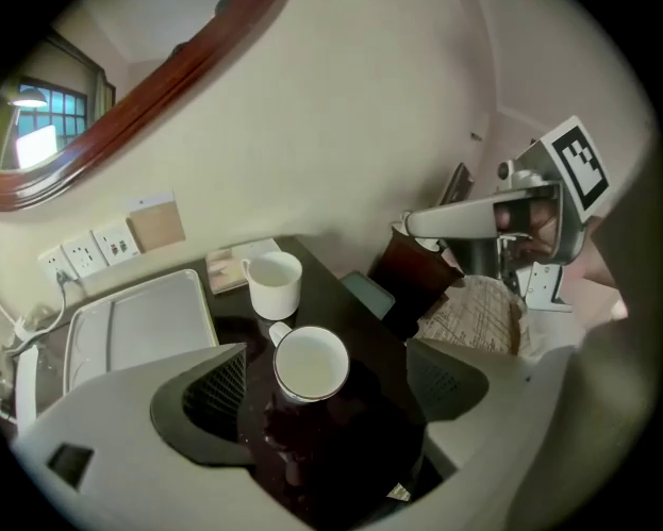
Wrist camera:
<question>What is the range offset of pixel <358, 248> behind pixel <228, 186>?</question>
<answer>around 21.5 in</answer>
<question>From the camera's point of view, is pixel <266, 357> more than 20 in away? Reply YES or NO.</question>
<answer>NO</answer>
<question>i need the depth for pixel <379, 168></question>
<answer>around 22.1 in</answer>
<question>I want the one farther from the camera, pixel <305, 408> or pixel <407, 183>.</question>
<answer>pixel <407, 183></answer>
<question>Camera-to-pixel <200, 169> range?</question>
<answer>around 9.1 in</answer>
<question>I want to know how far pixel <266, 357> is from pixel <228, 186>.</question>
<answer>around 13.6 in</answer>
